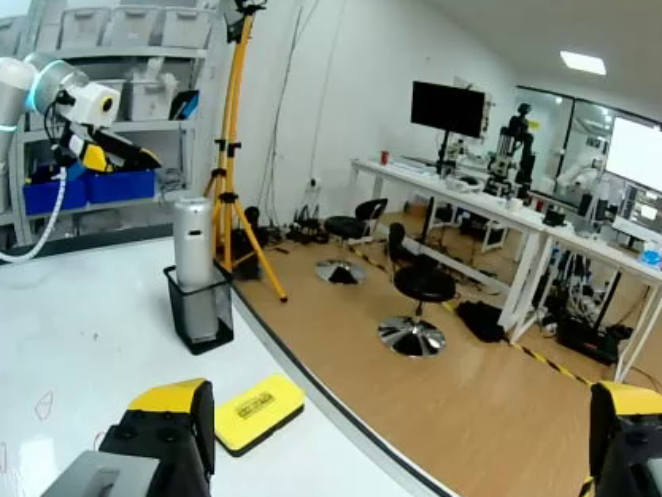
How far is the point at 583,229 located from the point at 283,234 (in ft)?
7.357

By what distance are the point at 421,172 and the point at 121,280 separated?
2.277m

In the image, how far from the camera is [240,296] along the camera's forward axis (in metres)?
0.558

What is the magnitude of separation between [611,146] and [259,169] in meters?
2.620

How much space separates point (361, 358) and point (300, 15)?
8.768ft

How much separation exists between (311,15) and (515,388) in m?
3.143

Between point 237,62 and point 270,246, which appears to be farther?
point 270,246

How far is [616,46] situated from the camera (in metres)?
2.154

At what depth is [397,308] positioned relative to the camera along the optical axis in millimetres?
2040

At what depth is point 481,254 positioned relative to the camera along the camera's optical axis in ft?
10.349

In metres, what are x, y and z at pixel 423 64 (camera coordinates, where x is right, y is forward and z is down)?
(0.982, 3.378, -2.159)

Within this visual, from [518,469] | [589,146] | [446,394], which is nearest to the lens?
[518,469]

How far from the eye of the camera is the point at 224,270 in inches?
17.38

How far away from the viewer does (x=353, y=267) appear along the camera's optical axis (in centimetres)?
251.7

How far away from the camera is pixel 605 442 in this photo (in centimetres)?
5.3

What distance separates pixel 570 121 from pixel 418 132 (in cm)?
303.0

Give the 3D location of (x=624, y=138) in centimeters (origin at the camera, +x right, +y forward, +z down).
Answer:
(163.9, 128.6, -64.6)

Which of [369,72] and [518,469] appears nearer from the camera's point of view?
[518,469]

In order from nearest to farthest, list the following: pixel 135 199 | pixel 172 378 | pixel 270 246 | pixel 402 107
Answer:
pixel 172 378 → pixel 135 199 → pixel 270 246 → pixel 402 107

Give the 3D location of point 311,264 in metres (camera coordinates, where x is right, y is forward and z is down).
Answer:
(-0.143, 2.489, 0.117)

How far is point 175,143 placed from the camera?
2.168 metres

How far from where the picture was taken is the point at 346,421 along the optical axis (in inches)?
13.45

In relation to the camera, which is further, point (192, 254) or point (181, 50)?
point (181, 50)
